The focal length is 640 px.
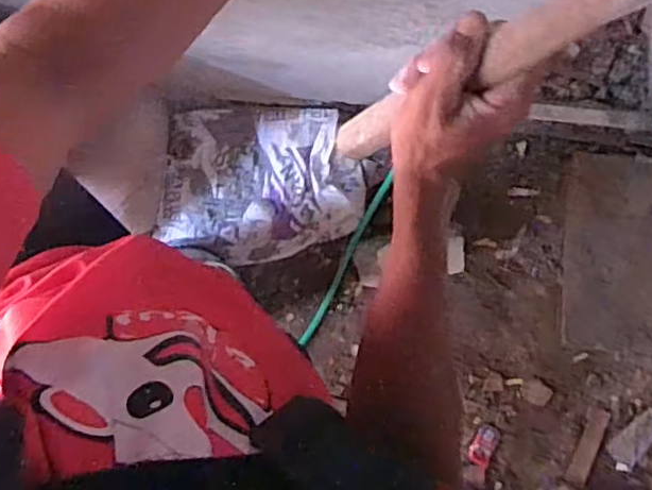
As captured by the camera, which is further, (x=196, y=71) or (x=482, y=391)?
(x=482, y=391)

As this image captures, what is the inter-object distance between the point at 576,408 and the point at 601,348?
0.633 feet

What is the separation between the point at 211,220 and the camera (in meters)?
1.804

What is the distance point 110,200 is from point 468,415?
1197 millimetres

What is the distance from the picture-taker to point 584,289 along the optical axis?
2013 mm

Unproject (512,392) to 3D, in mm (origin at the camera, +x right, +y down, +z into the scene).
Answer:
(533, 421, 1985)

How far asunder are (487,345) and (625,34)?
103.1 cm

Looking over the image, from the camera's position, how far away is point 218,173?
178.2 cm

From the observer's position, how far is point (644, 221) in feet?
6.731

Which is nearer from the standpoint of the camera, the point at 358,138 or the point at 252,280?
the point at 358,138

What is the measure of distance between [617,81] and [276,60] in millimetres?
1258

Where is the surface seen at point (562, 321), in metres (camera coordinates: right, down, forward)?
(0.683, 0.214, 1.991)

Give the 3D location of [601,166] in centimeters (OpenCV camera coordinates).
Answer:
(80.6, -24.2, 197.4)

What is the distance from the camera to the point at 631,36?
1.989 m

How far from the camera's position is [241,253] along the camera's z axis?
1.780 m

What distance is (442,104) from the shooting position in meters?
0.394

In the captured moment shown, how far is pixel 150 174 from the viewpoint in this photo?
1578mm

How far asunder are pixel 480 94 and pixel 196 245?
1.423 m

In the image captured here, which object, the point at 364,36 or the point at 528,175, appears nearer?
the point at 364,36

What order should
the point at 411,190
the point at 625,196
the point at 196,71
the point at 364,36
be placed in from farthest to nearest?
the point at 625,196
the point at 196,71
the point at 364,36
the point at 411,190

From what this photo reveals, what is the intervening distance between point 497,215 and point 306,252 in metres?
0.554

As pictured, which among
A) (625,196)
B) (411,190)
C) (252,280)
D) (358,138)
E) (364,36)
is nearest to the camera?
(411,190)

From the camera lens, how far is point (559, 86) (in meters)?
1.992
